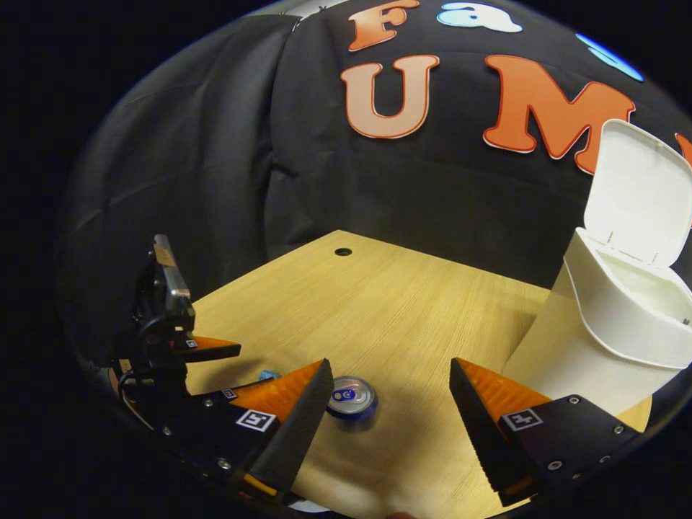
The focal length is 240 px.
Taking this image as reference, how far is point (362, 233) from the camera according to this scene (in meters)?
0.79

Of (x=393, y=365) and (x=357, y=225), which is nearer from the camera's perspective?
(x=393, y=365)

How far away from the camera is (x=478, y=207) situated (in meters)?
0.47

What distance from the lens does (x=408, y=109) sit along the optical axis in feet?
1.48

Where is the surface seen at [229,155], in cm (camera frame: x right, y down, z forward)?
(-43.1, -40.9, 66.0)

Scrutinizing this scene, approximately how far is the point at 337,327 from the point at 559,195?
556 millimetres

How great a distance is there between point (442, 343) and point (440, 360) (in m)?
0.04

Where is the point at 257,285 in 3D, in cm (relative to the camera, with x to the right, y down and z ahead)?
(-21.3, 6.6, 52.0)

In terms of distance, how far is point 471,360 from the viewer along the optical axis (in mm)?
300

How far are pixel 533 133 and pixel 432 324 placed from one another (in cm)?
50.0

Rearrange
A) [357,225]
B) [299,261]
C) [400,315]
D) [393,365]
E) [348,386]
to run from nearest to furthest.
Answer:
[348,386], [393,365], [400,315], [299,261], [357,225]

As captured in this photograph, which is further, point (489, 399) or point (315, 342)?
point (315, 342)

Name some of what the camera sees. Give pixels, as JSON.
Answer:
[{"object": "garbage bin", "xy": [611, 339]}]

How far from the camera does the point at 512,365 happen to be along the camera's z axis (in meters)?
0.23

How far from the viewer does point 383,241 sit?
0.75 m

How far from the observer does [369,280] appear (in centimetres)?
53.2

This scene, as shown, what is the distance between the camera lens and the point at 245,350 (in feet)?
1.13

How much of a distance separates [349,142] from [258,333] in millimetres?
631
